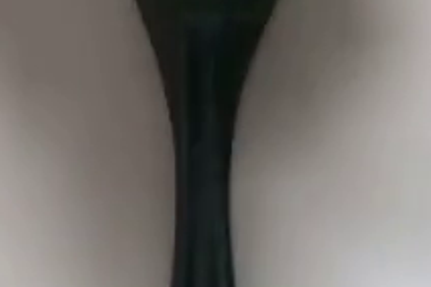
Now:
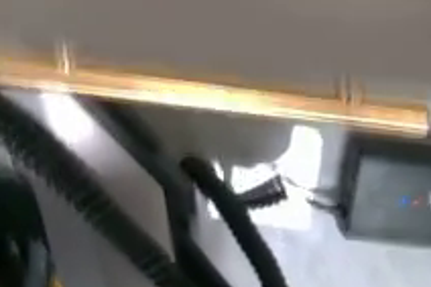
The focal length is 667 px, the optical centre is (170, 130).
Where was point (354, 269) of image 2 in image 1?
out of view
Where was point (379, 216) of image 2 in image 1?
out of view
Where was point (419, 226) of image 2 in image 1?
out of view
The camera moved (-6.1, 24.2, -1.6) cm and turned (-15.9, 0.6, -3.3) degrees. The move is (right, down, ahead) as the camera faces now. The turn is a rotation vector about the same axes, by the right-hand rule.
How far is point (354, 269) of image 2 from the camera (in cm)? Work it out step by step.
Match in image 1: out of view, so can't triangulate
Estimated depth ≈ 70.7 cm
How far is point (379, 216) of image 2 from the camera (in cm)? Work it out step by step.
Match in image 1: out of view, so can't triangulate
Estimated depth ≈ 66.7 cm
